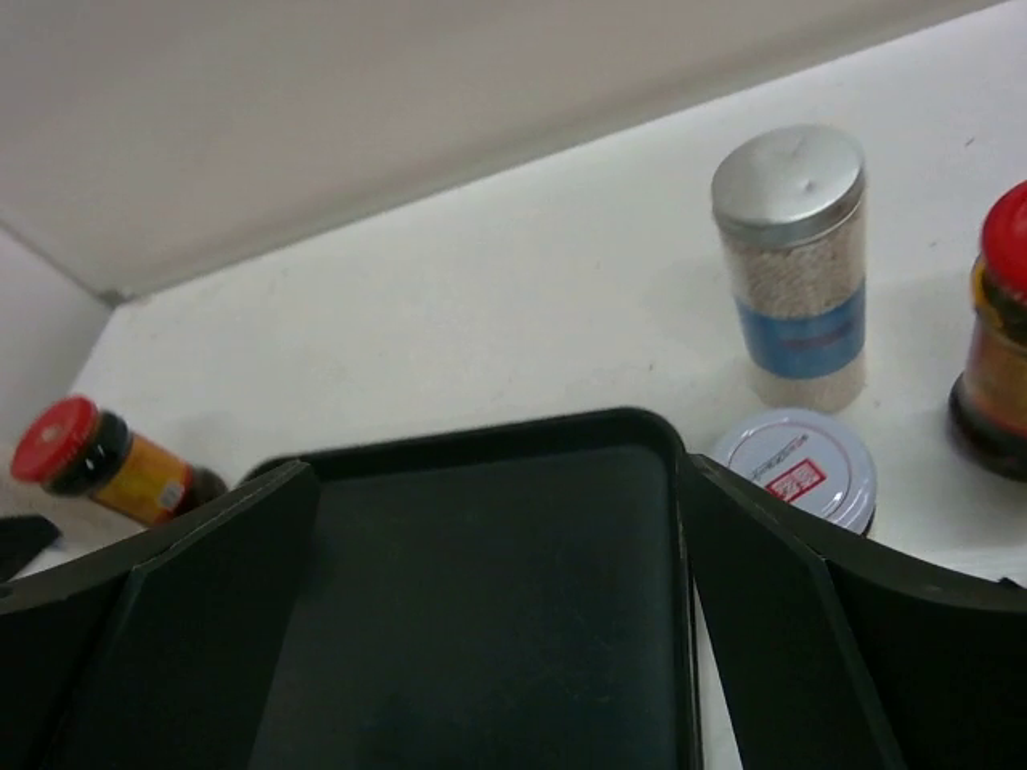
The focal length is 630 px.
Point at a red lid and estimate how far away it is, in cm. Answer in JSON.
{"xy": [58, 433], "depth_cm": 41.4}
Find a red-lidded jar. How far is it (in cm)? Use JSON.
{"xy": [989, 393], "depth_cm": 26.0}
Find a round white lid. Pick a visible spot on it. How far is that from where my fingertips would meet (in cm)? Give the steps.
Where the fingertips would meet: at (495, 472), depth ≈ 14.9 cm
Round white lid: at (796, 453), depth ≈ 24.4 cm
Forward = object depth − fingertip depth = 24.4 − 14.9 = 9.5 cm
Right of the fingertips ≈ 11.4 cm
Down from the fingertips ≈ 0.5 cm
Straight-line distance = √(forward² + right² + down²) = √(9.5² + 11.4² + 0.5²) = 14.8 cm
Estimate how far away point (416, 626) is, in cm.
37.8
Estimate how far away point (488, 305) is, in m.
0.511
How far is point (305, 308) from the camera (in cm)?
62.2
